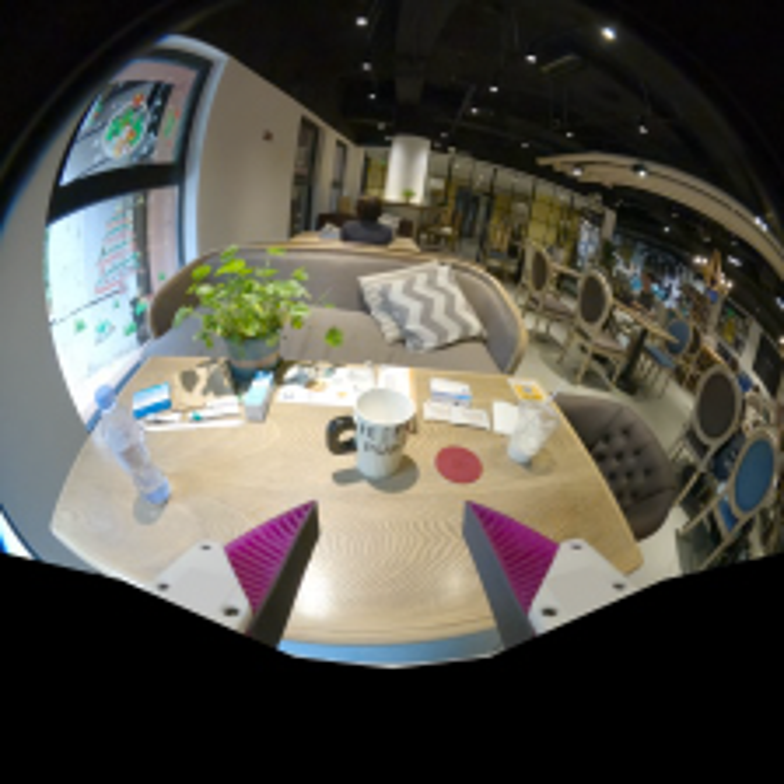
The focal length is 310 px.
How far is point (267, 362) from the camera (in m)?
0.654
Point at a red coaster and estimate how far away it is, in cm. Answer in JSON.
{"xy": [460, 463], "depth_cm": 54.8}
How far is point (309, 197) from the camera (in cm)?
377.0
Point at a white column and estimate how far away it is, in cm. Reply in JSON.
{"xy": [407, 166], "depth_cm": 409.6}
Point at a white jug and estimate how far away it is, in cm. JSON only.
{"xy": [379, 432], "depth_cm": 42.9}
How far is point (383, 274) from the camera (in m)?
1.493
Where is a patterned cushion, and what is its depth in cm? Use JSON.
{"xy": [425, 306], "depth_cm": 136.4}
